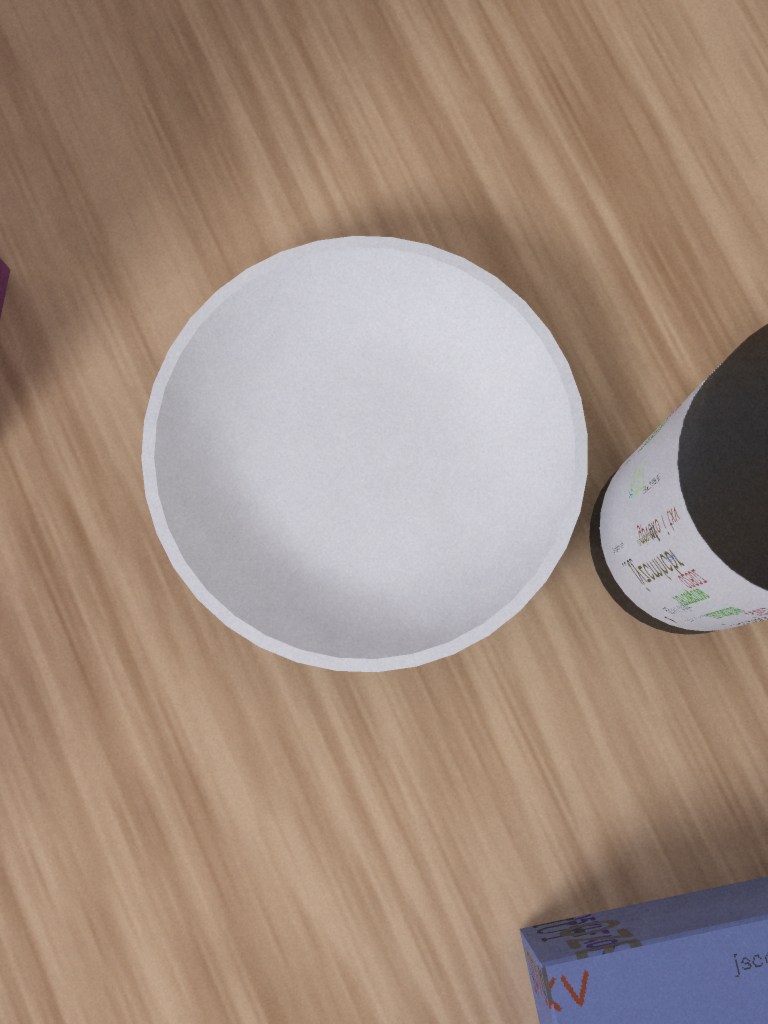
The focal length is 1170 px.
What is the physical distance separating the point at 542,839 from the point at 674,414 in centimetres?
11.5

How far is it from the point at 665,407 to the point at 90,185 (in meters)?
0.162

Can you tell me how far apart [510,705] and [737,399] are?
125 mm

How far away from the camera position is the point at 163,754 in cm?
28.5

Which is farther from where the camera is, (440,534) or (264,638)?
(440,534)

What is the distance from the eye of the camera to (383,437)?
29.4cm

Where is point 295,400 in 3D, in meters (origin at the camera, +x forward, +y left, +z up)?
(0.296, 0.022, 0.028)

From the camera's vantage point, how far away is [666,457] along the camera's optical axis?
215 millimetres

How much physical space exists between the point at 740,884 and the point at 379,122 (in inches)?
8.43

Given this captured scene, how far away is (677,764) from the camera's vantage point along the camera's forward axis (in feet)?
0.935

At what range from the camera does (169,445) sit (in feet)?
0.920

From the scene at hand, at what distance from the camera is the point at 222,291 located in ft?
0.926

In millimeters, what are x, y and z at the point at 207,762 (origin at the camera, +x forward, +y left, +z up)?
(285, 43, -61)

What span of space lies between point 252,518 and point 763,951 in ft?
0.494

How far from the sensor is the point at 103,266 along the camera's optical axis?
0.306 meters

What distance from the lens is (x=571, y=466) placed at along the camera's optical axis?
276 millimetres

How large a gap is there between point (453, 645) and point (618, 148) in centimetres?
14.3

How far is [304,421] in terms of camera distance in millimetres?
295

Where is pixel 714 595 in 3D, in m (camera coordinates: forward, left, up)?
(0.224, -0.064, -0.016)
